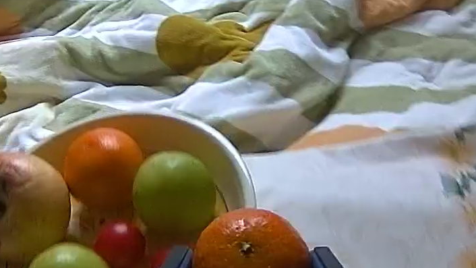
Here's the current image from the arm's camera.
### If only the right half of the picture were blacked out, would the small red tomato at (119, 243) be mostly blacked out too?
no

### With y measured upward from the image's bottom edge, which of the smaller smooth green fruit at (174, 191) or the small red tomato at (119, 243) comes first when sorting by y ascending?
the small red tomato

